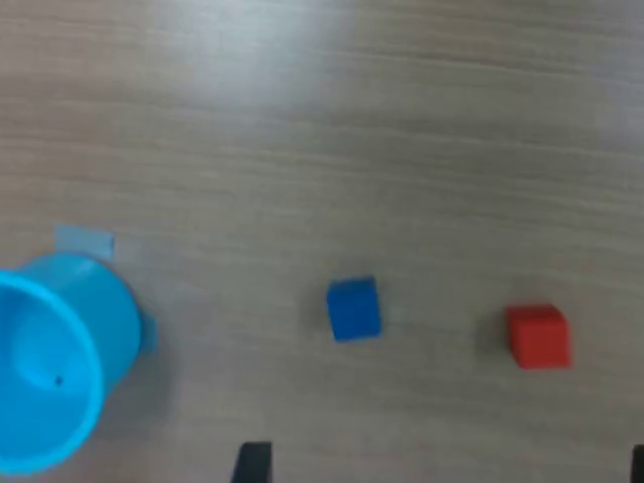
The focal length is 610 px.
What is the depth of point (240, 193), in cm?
34.0
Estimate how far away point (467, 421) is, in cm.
35.4
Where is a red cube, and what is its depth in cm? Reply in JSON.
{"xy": [537, 329], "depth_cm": 31.5}
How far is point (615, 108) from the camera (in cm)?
31.7
